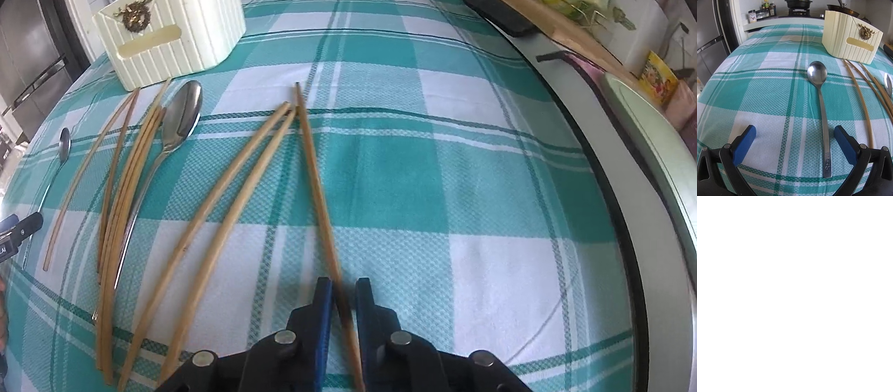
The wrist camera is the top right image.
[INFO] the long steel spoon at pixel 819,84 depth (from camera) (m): 0.150
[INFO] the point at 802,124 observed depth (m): 0.114
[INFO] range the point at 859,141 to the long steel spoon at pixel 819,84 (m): 0.109
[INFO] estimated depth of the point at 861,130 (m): 0.104
